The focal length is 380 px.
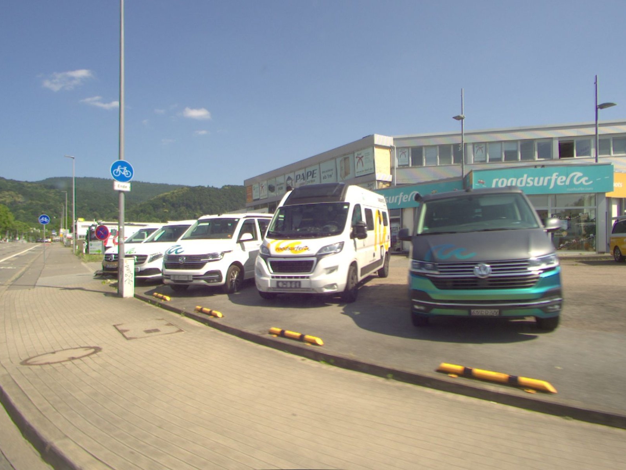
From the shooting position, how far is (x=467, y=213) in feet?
27.0

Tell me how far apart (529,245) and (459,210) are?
3.88 meters

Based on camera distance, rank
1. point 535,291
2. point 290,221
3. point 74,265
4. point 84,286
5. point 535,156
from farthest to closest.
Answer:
point 535,156, point 74,265, point 84,286, point 290,221, point 535,291

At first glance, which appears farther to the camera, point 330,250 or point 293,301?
point 293,301

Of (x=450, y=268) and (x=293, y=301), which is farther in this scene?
(x=293, y=301)

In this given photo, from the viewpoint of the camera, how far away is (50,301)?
30.6 feet

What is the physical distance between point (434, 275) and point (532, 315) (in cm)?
116

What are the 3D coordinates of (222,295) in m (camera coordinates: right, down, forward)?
(-2.17, 1.39, 9.10)

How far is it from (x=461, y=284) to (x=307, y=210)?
5.87m

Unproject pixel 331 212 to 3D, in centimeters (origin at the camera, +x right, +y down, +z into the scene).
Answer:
(53, -63, 1124)

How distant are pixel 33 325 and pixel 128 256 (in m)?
4.79

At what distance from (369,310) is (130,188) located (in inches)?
294

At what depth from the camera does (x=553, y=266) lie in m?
4.67

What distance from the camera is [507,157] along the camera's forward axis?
134ft

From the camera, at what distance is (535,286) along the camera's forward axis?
180 inches

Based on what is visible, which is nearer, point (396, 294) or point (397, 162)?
point (396, 294)

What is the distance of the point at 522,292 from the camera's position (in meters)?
4.58

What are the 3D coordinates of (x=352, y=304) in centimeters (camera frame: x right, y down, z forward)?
(79, 132, 764)

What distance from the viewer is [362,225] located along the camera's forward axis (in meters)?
7.99

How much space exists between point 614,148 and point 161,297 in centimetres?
4552

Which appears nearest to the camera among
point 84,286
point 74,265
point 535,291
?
point 535,291

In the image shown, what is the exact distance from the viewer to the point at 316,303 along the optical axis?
7711 millimetres

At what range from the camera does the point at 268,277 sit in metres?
7.45
